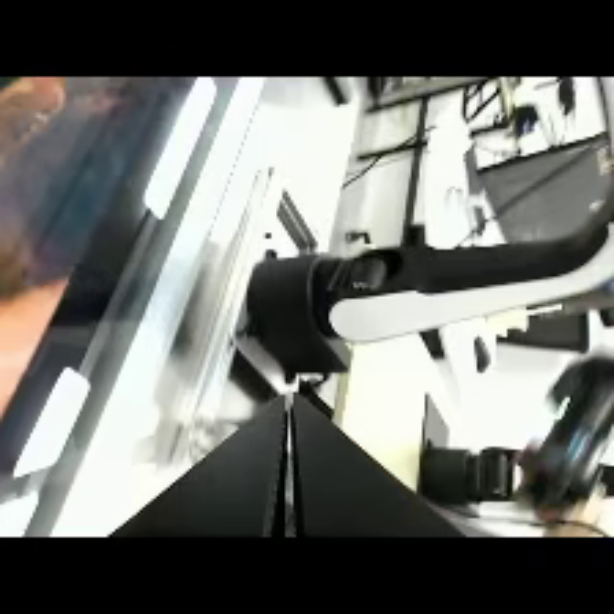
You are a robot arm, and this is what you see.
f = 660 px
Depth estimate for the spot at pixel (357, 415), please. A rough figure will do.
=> approx. 85 centimetres
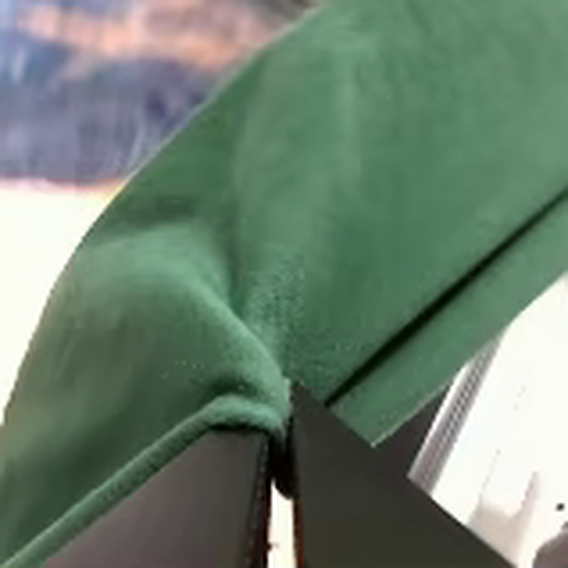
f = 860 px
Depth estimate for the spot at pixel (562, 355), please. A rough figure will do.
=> approx. 90 centimetres
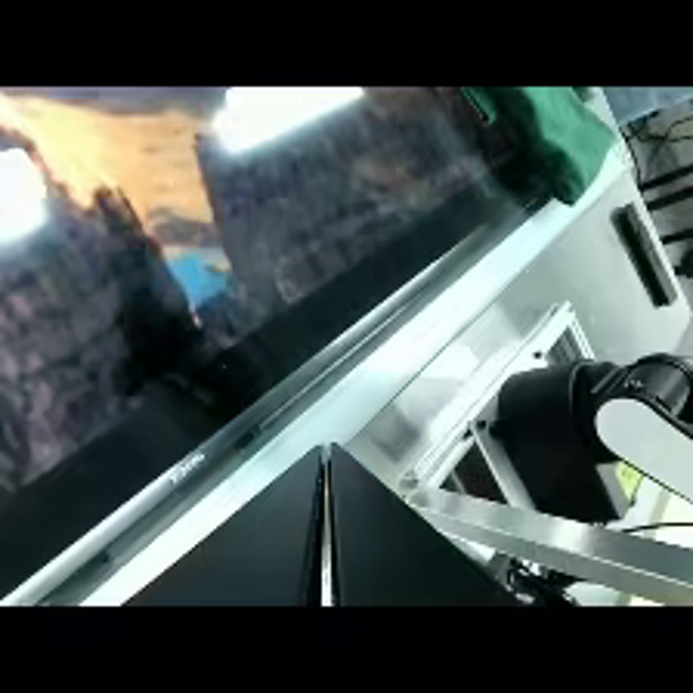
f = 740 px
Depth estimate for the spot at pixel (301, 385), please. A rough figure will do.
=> approx. 54 centimetres
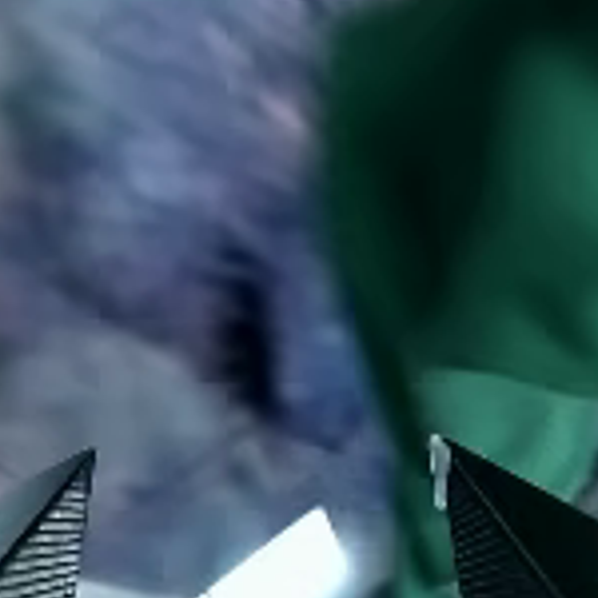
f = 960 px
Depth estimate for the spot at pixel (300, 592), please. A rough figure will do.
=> approx. 32 centimetres
